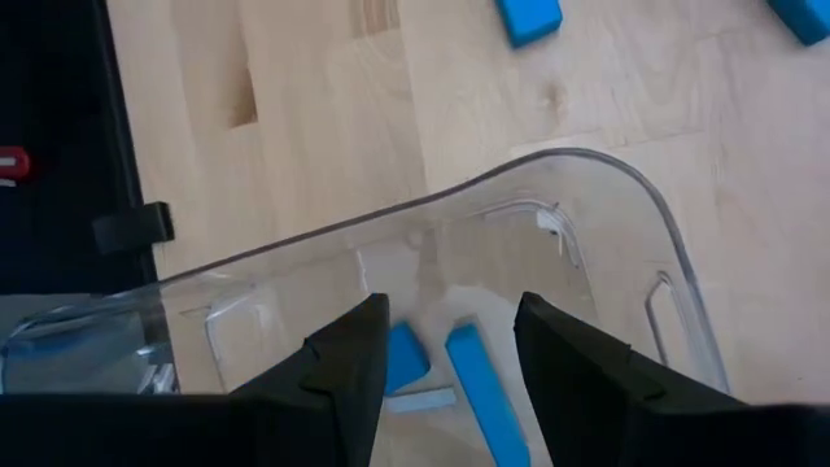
- gap fingertips the blue block near <488, 400>: 12.3 cm
